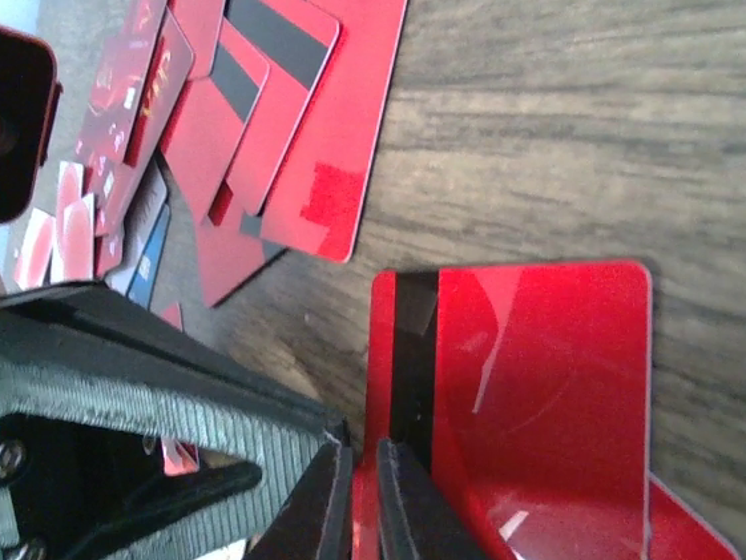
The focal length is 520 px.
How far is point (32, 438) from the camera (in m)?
0.103
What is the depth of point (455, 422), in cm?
9.1
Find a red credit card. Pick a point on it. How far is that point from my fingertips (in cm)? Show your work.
Where the fingertips would meet: pixel (363, 474), depth: about 9.5 cm
Red credit card: pixel (173, 57), depth: about 19.0 cm
Ahead = object depth - fingertip depth = 19.0 - 9.5 = 9.5 cm
Right of the fingertips: about -6.9 cm
Down from the fingertips: about -11.9 cm
Distance = sqrt(ahead^2 + right^2 + down^2) = sqrt(9.5^2 + (-6.9)^2 + (-11.9)^2) = 16.7 cm
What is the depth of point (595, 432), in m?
0.074
